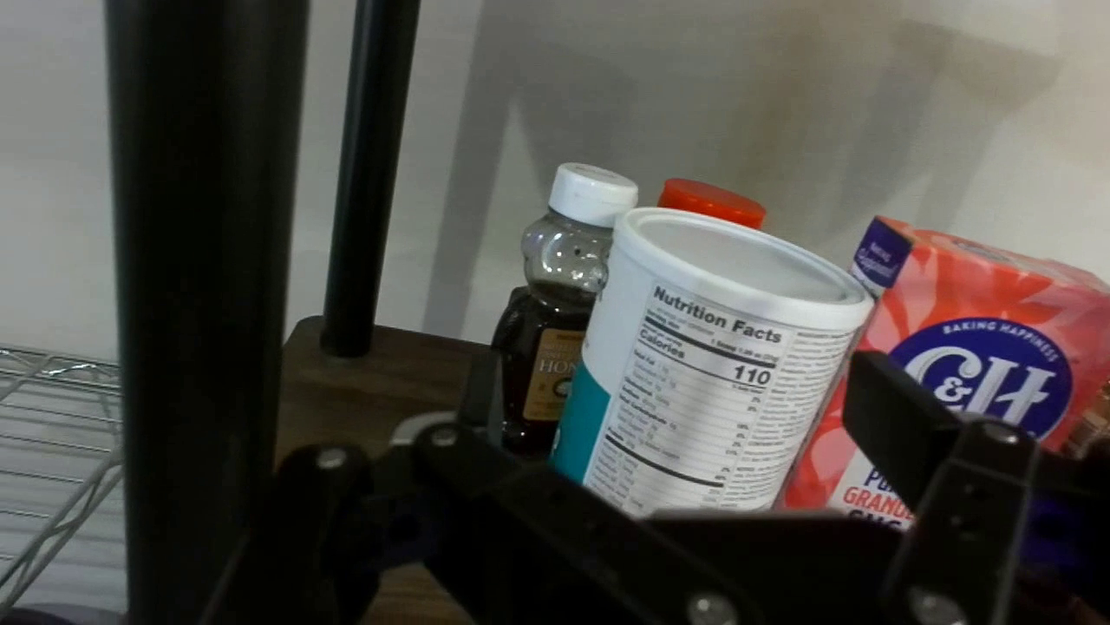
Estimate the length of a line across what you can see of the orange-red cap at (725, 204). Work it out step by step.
Actual size ~ 5.2 cm
Opposite edges: (662, 190), (765, 214)
Apparent size = sqrt((765 - 662)**2 + (214 - 190)**2) = 106 px
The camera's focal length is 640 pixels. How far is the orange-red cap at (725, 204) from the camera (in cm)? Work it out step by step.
Distance = focal length * actual size / apparent size = 640 * 5.2 / 106 = 31.4 cm
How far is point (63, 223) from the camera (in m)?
0.474
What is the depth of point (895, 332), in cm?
24.5
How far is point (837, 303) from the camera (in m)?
0.221
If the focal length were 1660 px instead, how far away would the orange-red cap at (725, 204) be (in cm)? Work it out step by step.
Distance = focal length * actual size / apparent size = 1660 * 5.2 / 106 = 81.4 cm
